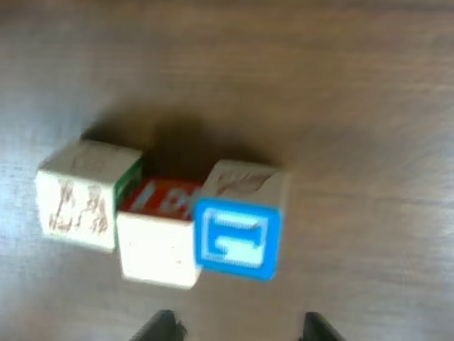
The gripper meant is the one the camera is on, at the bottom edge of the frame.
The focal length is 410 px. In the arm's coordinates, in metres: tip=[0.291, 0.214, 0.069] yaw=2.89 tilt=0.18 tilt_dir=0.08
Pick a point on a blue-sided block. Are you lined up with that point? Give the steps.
Blue-sided block: at (238, 227)
Going straight down, the gripper lands at: (262, 219)
Offset right in the image ≈ -0.008 m
Offset up in the image ≈ -0.004 m
Image right, in the arm's axes = (cos(yaw), sin(yaw)) = (cos(2.89), sin(2.89)) = (-0.969, 0.249)
Image up, in the arm's axes = (-sin(yaw), cos(yaw)) = (-0.249, -0.969)
Move = offset right · image right + offset up · image up = -0.008 · (-0.969, 0.249) + (-0.004) · (-0.249, -0.969) = (0.009, 0.002) m
Target = tip + move = (0.291, 0.214) + (0.009, 0.002) = (0.300, 0.216) m
Length of the move = √(0.009² + 0.002²) = 0.009 m
Lined up (within 0.02 m)? 0.009 < 0.02, so yes
